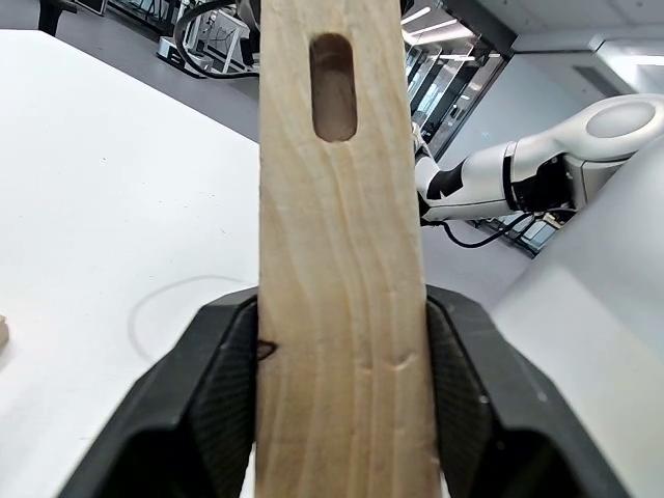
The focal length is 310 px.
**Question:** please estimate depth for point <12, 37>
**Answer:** ~0.519 m

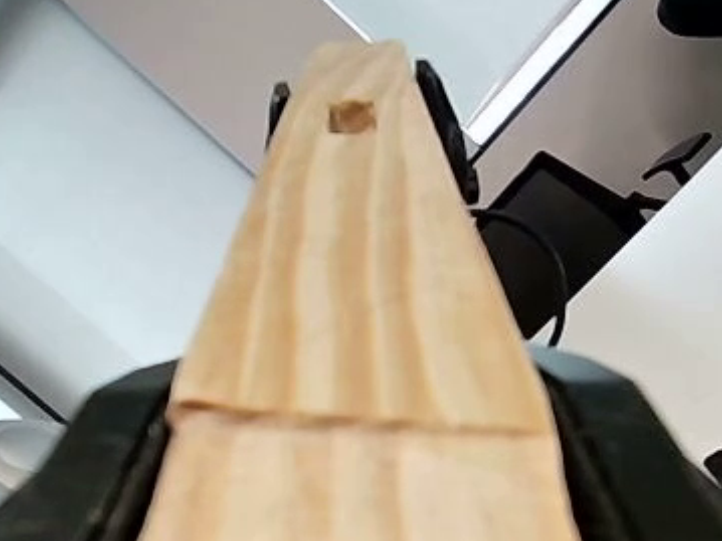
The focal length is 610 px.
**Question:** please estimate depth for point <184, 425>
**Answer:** ~0.065 m

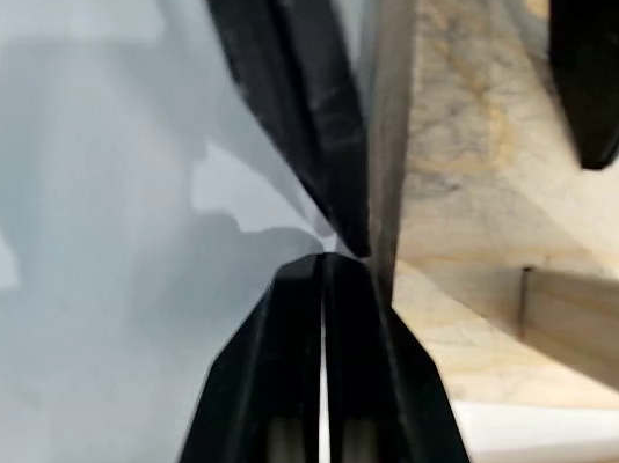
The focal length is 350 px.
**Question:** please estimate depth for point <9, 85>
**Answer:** ~0.084 m

